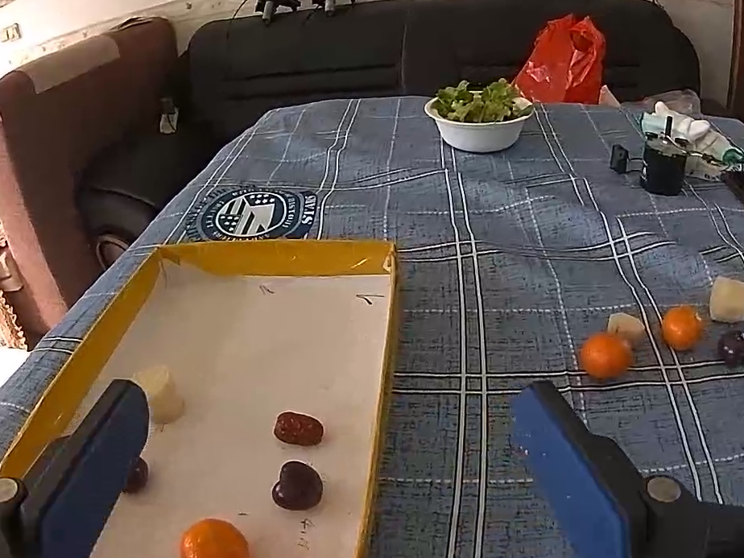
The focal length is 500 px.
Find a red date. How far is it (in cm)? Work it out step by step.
Location: (297, 429)
Edges: (274, 425), (324, 434)
Apparent span = √((324 − 274)² + (434 − 425)²) = 51 px
True span ≈ 3.2 cm
Depth = focal length × true span ÷ apparent span = 500 × 3.2 ÷ 51 = 31.4 cm
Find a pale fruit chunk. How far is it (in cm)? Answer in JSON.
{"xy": [163, 394], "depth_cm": 31.3}
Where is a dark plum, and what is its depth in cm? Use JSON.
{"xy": [297, 484], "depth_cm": 25.2}
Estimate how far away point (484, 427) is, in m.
0.294
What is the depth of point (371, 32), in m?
1.556
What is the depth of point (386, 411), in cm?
29.3
